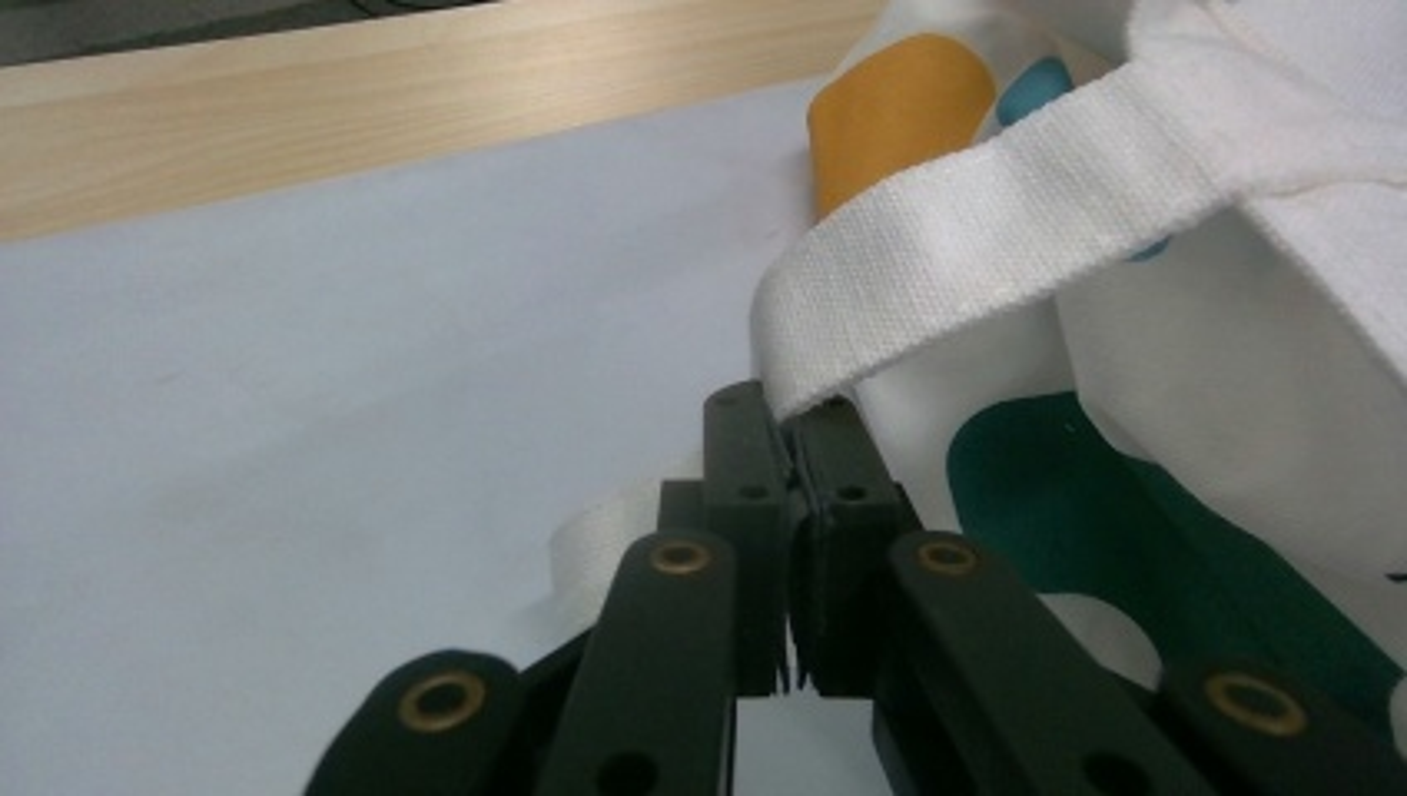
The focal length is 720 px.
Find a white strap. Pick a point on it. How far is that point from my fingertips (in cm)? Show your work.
Where the fingertips would meet: at (769, 439), depth ≈ 11.2 cm
White strap: at (1199, 131), depth ≈ 8.1 cm
Ahead = object depth - fingertip depth = 8.1 - 11.2 = -3.1 cm
Right of the fingertips ≈ 4.6 cm
Down from the fingertips ≈ -3.7 cm
Total distance = √(ahead² + right² + down²) = √((-3.1)² + 4.6² + (-3.7)²) = 6.7 cm
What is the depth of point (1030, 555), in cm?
17.9
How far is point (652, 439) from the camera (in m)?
0.20
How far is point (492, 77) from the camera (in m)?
0.27
